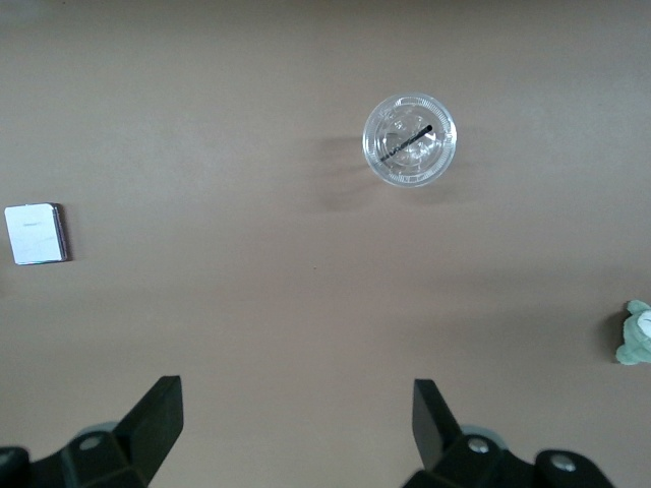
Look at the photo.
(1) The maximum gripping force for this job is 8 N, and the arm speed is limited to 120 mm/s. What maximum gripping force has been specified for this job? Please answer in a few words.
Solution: 8 N
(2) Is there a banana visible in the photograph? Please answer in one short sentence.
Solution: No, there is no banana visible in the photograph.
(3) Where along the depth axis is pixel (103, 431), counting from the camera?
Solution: Estimated at 11.4 centimetres.
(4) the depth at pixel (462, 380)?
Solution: Looks like 58.5 centimetres.
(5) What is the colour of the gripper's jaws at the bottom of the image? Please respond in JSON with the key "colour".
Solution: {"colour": "black"}
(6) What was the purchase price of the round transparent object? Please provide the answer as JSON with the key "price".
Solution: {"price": "cannot be determined from the photograph"}
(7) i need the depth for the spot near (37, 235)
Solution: 57.1 centimetres, roughly.
